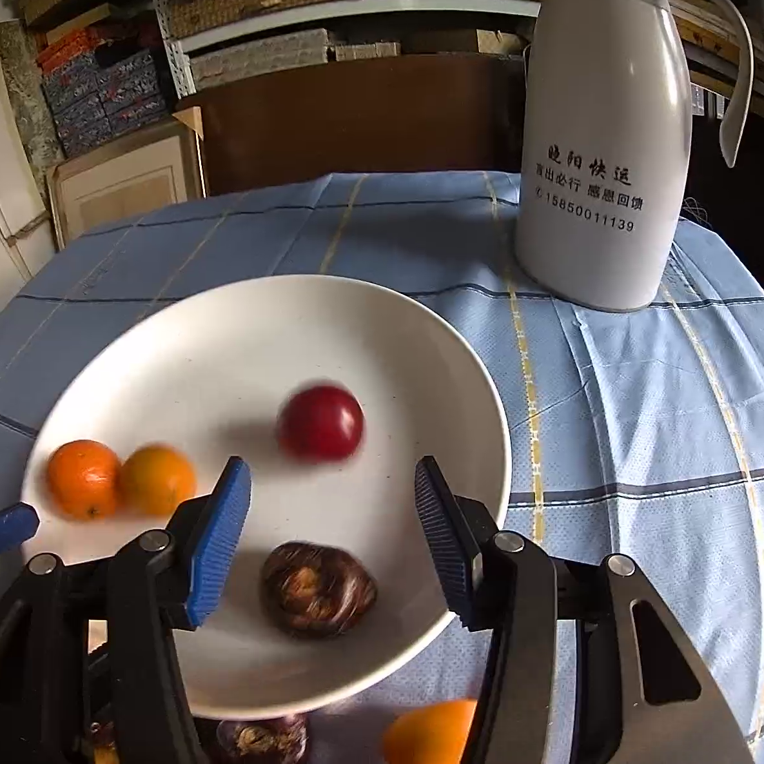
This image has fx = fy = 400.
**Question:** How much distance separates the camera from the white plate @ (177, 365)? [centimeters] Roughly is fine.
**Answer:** 25 centimeters

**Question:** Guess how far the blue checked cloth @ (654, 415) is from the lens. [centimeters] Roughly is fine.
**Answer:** 18 centimeters

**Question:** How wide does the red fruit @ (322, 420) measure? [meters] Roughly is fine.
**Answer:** 0.04 meters

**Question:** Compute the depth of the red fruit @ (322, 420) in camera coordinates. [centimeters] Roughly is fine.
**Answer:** 17 centimeters

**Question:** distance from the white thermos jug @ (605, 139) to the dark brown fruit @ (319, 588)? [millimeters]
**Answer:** 285 millimeters

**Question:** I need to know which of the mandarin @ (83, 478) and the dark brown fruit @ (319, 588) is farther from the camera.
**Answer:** the mandarin

